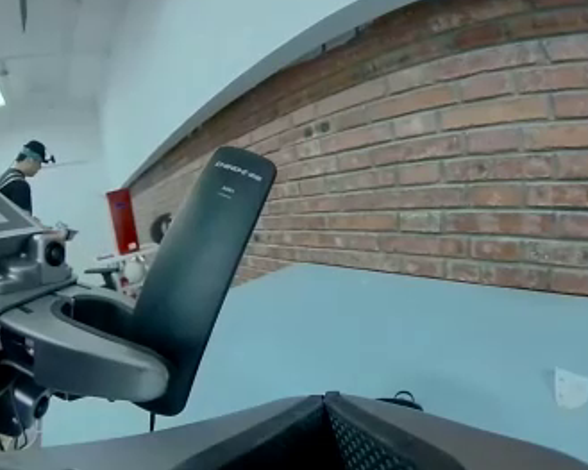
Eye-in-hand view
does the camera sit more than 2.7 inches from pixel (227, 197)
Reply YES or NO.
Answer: YES
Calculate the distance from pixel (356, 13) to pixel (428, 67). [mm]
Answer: 211 millimetres
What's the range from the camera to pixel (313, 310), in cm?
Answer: 57.6 centimetres
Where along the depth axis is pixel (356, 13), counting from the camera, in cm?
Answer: 53.9 centimetres
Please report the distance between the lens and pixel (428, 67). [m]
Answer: 0.538 metres
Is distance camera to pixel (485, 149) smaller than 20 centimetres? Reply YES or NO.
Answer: NO
